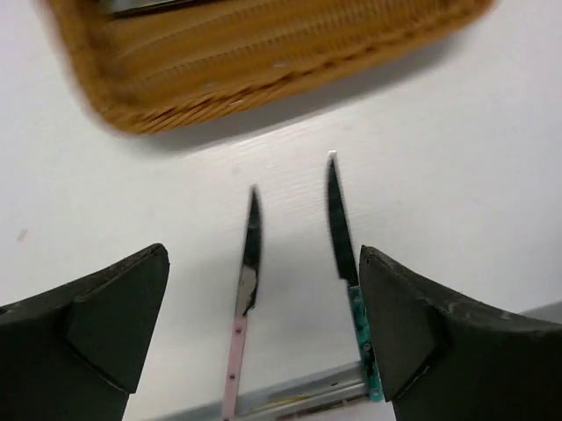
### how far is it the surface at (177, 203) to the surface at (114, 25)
14.7 centimeters

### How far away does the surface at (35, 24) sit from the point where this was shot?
27.8 centimeters

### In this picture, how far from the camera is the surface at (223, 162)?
29.5 centimeters

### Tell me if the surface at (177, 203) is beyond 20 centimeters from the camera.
yep

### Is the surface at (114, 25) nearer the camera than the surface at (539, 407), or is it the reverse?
the surface at (539, 407)

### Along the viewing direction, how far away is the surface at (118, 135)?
29.1 centimeters

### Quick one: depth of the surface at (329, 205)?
30.0 centimeters

